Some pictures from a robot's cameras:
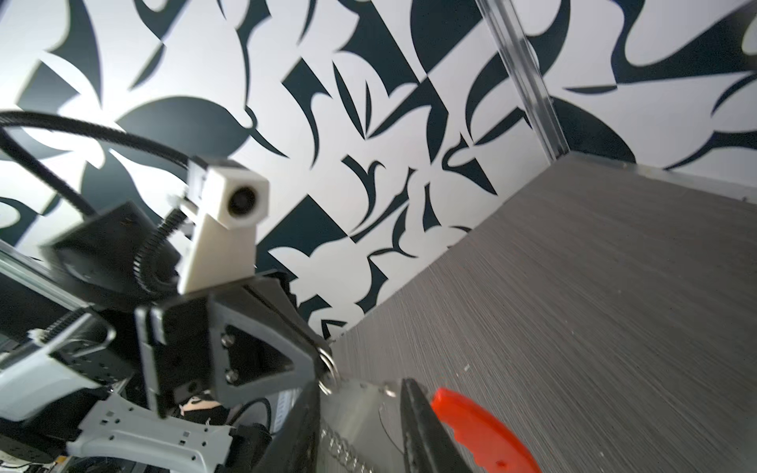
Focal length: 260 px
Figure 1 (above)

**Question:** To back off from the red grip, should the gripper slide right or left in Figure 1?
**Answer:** left

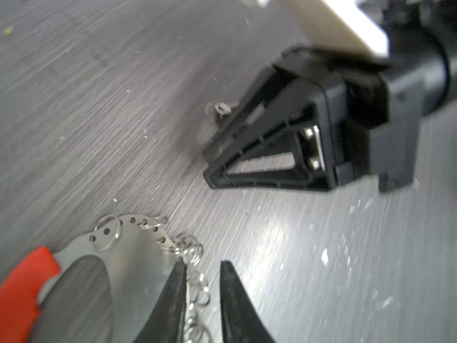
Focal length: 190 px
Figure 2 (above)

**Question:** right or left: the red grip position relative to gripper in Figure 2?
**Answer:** left

